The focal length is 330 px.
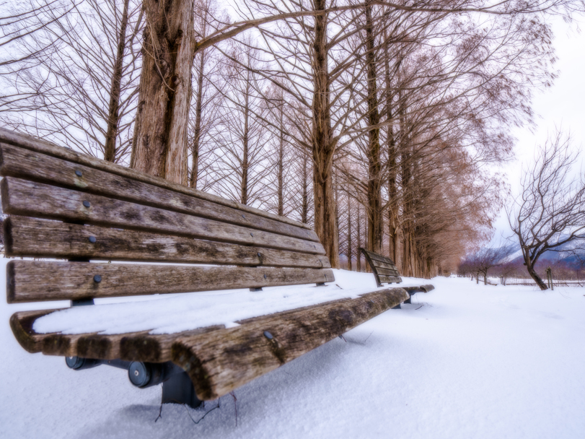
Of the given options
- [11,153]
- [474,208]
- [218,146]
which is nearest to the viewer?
[11,153]

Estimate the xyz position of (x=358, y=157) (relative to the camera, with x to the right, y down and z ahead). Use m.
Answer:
(1.50, -1.41, 7.58)

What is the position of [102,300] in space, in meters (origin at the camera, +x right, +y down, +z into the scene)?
(-1.62, 0.69, 2.88)

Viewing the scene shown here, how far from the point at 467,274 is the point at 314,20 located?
62552 millimetres

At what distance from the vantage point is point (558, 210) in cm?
737

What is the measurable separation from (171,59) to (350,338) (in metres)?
2.57

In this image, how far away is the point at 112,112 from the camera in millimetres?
6825

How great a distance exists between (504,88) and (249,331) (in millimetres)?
5996

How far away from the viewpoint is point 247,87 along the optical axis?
28.7ft

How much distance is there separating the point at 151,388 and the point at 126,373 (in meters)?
0.32

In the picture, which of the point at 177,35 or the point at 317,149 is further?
the point at 317,149

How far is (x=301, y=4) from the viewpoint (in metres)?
4.20

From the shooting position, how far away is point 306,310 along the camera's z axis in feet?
3.93

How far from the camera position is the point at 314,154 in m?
5.35

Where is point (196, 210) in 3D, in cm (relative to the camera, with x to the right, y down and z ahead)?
(-50, -5, 177)

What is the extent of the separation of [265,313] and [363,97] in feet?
19.3

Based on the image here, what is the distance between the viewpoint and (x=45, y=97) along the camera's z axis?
20.4 ft

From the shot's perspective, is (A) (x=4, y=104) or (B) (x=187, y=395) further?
(A) (x=4, y=104)

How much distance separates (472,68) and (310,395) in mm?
5137

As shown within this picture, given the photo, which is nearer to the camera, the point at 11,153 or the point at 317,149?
the point at 11,153

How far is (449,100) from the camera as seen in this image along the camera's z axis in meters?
5.11

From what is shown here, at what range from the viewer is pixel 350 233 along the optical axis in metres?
21.1

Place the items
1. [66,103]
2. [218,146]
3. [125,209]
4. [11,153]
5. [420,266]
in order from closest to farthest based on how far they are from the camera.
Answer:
1. [11,153]
2. [125,209]
3. [66,103]
4. [218,146]
5. [420,266]
